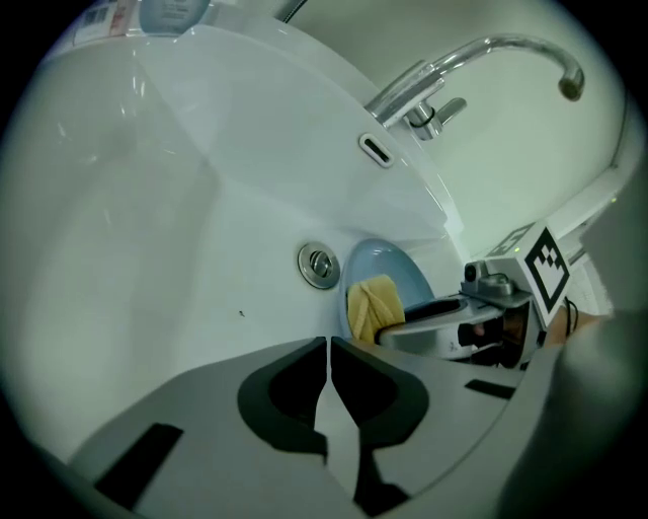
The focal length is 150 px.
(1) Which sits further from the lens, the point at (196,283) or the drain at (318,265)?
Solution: The drain at (318,265).
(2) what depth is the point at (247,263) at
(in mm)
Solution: 129 millimetres.
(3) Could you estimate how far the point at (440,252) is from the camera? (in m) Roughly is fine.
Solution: 0.31 metres.
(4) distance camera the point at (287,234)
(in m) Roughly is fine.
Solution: 0.17 metres.
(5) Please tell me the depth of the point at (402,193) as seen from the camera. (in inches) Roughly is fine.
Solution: 8 inches.
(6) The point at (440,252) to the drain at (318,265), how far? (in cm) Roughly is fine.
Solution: 30 centimetres.
